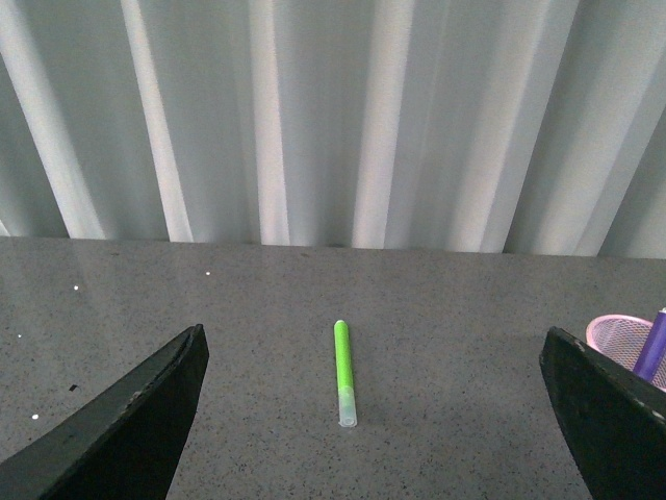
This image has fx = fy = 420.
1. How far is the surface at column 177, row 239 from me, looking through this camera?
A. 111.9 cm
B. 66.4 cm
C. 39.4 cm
B
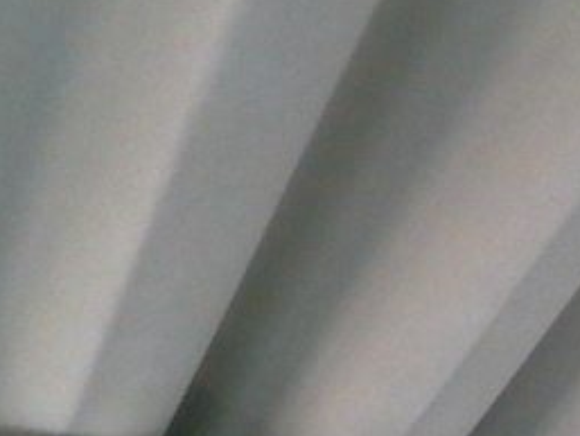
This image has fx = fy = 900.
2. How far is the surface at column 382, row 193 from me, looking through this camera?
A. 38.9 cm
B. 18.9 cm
A
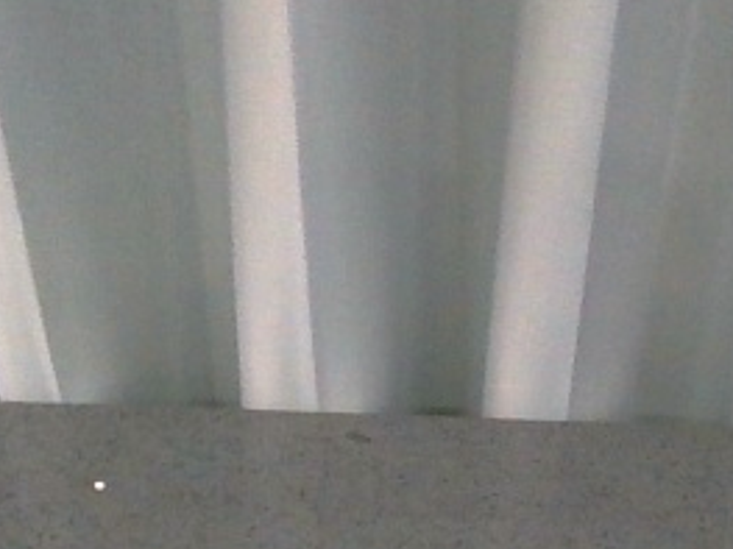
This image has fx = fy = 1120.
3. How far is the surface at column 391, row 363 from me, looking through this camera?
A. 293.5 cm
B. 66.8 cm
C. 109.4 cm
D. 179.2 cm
B
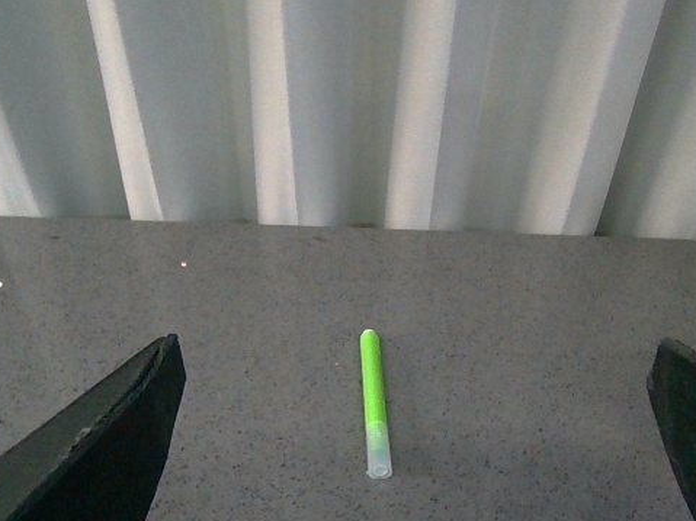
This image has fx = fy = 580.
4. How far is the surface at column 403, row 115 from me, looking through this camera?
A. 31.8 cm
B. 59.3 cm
B
